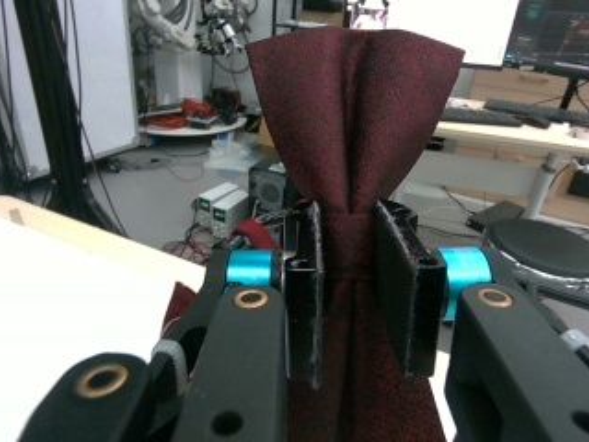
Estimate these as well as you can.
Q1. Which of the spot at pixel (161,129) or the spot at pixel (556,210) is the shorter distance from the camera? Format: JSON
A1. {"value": "spot at pixel (556,210)"}

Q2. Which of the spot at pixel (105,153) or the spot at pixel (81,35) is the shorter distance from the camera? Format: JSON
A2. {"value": "spot at pixel (81,35)"}

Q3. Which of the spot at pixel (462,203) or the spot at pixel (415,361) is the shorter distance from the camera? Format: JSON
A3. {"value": "spot at pixel (415,361)"}

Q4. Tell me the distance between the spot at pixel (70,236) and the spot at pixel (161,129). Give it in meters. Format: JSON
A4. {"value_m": 2.17}

